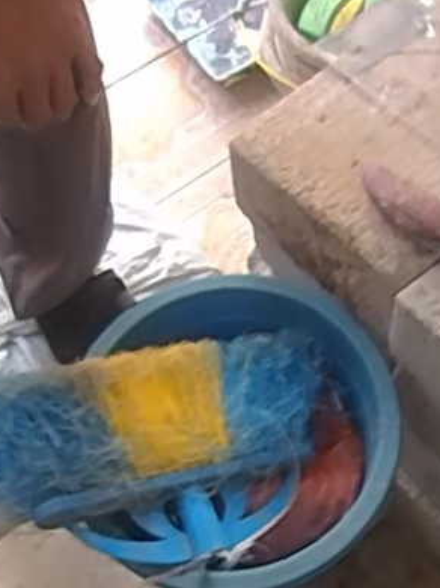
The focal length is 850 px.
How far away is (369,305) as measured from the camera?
69.0 cm

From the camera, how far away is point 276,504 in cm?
64.1

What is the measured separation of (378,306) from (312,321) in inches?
2.32

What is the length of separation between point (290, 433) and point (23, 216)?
11.95 inches

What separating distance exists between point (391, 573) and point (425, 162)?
0.472 m

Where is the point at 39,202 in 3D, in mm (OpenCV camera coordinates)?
(-153, -78, 733)

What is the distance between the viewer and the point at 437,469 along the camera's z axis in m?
0.780

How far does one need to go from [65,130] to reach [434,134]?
0.298 metres

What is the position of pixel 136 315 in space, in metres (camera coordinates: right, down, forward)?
(-0.070, 0.018, 0.727)

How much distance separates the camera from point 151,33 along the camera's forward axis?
1.340m

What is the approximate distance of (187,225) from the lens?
118.4 centimetres

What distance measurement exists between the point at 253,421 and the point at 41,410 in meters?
0.164

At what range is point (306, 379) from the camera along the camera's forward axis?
70.2 cm

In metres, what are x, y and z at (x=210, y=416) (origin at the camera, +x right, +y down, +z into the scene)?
(-0.007, 0.094, 0.661)

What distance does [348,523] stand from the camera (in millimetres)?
611

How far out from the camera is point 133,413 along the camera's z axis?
0.641 meters

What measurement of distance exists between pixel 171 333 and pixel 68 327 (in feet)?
0.770

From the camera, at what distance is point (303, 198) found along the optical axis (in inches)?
26.57
